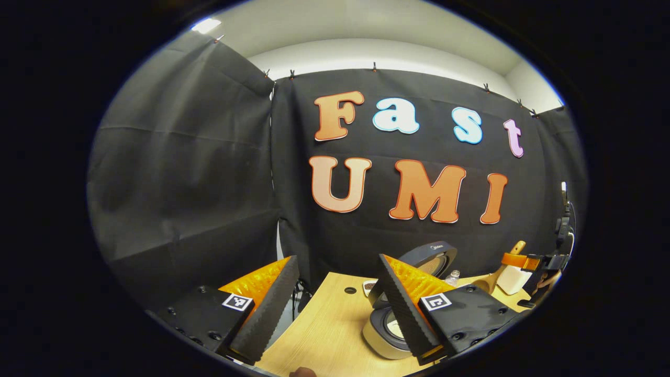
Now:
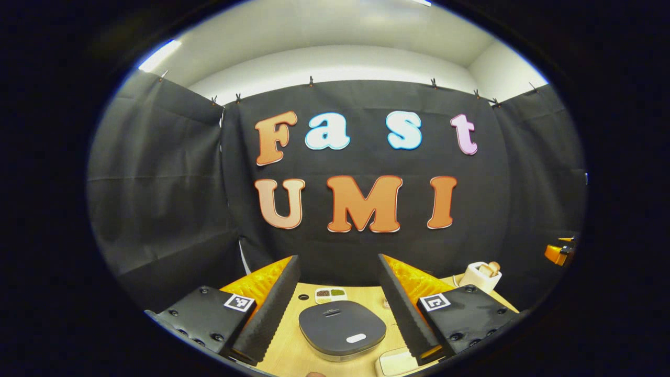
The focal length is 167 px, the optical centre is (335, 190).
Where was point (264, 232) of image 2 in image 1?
[309, 215]
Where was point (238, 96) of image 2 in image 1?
[293, 73]
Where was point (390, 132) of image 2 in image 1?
[456, 125]
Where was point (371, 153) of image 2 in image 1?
[439, 142]
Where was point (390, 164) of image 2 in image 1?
[455, 155]
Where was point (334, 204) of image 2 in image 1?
[400, 188]
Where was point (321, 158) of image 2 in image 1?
[389, 141]
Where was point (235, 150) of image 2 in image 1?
[287, 124]
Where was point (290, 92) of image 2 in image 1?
[352, 74]
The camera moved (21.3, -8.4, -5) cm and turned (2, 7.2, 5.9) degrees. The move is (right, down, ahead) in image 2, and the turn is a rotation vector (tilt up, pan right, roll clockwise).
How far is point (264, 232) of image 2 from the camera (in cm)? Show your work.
Same point in image 1: (309, 215)
Lens distortion: too large to triangulate
Estimated depth ≈ 98.3 cm
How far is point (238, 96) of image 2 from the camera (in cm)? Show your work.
Same point in image 1: (293, 73)
Lens distortion: too large to triangulate
Estimated depth ≈ 89.0 cm
